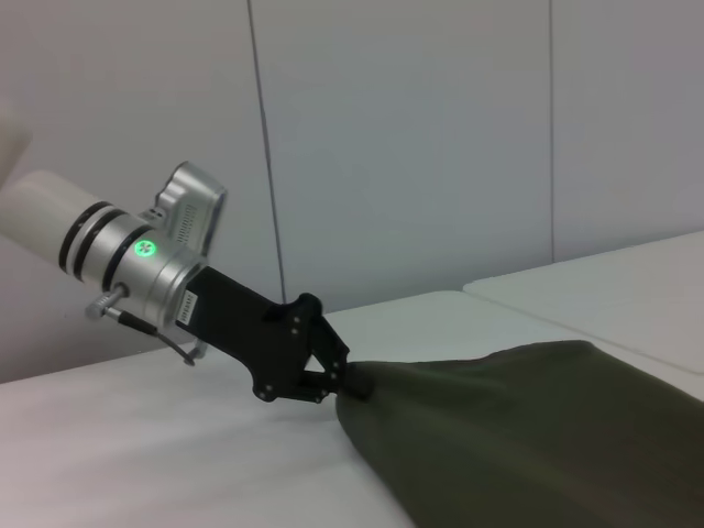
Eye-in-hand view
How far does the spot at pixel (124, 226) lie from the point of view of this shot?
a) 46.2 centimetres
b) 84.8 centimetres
a
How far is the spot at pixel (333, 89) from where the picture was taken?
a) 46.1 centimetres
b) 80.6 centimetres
b
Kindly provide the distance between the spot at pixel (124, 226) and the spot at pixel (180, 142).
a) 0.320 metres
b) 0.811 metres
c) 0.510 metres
a
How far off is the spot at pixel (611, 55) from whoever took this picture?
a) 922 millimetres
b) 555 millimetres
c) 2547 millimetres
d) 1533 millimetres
a
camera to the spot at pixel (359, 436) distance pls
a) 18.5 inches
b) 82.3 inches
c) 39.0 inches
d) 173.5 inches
a
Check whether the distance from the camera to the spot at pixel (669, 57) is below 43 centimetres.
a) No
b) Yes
a
